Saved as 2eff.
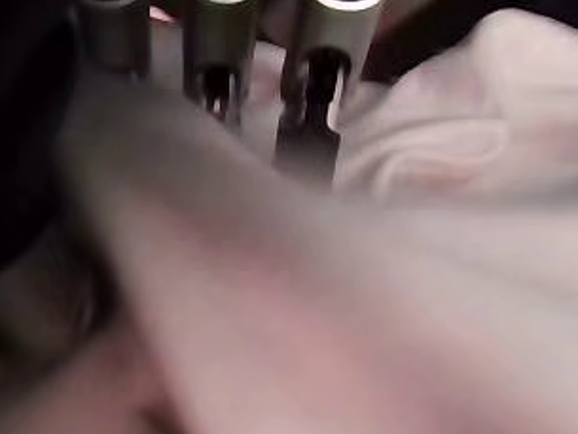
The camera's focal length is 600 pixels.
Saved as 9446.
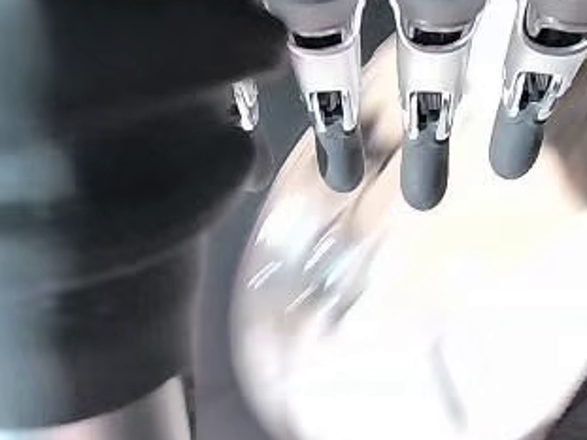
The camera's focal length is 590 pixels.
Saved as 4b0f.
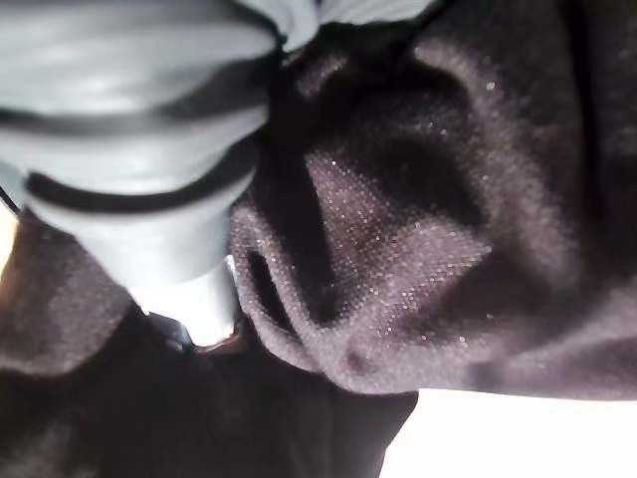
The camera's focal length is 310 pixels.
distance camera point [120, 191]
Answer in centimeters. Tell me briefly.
About 7 centimeters.
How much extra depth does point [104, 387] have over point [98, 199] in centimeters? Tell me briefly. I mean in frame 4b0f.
3 centimeters.
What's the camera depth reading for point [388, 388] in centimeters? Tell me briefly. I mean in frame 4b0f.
Roughly 7 centimeters.
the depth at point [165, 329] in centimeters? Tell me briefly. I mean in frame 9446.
Roughly 7 centimeters from the viewpoint.
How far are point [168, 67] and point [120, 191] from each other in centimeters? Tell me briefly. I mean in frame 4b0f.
roughly 3 centimeters
